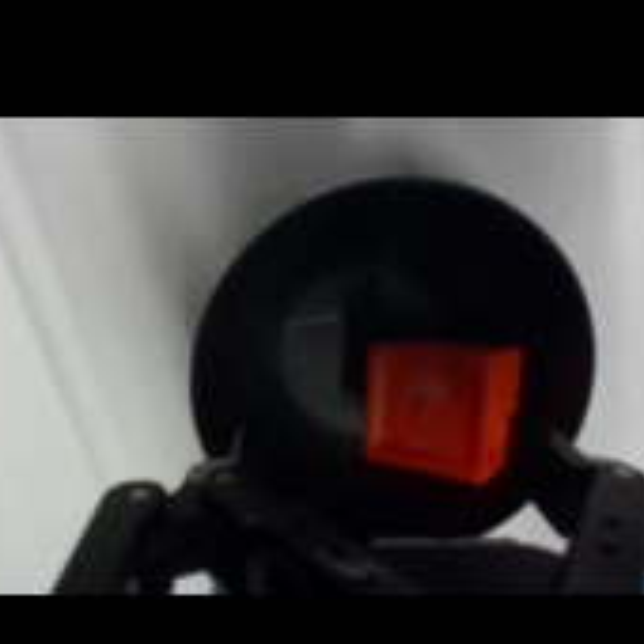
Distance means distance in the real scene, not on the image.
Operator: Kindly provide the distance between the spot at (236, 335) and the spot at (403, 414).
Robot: 3.3 in
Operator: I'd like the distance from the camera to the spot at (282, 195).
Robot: 9.3 in
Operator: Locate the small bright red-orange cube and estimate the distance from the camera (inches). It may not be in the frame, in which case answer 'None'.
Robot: (437, 414), 7.7 in
